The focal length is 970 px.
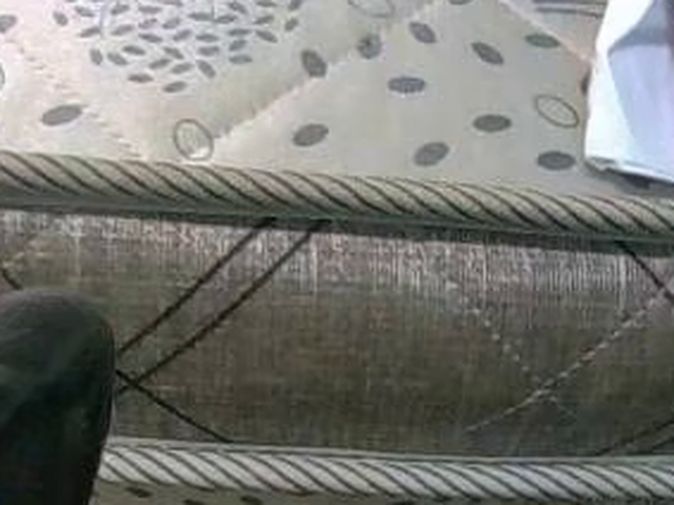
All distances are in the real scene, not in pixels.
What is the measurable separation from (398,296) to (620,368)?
0.187ft

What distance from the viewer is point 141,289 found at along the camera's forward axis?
0.699 feet

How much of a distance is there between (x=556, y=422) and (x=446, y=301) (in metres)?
0.047

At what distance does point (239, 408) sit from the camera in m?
0.230

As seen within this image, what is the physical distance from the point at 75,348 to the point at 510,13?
0.190 meters

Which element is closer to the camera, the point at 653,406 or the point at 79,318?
the point at 79,318

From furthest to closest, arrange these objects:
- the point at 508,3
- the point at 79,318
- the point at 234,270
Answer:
1. the point at 508,3
2. the point at 234,270
3. the point at 79,318

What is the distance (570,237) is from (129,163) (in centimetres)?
10.0

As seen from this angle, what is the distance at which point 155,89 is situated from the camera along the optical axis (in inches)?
8.95

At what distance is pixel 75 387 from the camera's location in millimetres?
88

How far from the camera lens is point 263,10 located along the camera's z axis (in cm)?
24.5

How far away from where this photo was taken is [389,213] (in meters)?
0.215

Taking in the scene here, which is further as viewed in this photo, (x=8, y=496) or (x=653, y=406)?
(x=653, y=406)

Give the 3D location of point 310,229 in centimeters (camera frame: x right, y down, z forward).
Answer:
(-0.6, -0.5, 21.4)

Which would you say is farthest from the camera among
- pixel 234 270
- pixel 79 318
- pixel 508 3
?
pixel 508 3

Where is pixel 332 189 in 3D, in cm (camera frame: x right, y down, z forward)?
(-0.1, -1.4, 21.5)

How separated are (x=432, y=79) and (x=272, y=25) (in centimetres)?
4.2

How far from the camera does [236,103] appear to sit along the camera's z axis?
0.227 m

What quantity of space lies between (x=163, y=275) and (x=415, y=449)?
78mm

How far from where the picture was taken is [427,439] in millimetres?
238

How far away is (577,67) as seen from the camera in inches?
9.61

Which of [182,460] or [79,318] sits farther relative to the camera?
[182,460]

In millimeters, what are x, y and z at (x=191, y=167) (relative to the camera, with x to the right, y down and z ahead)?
(-32, -18, 215)
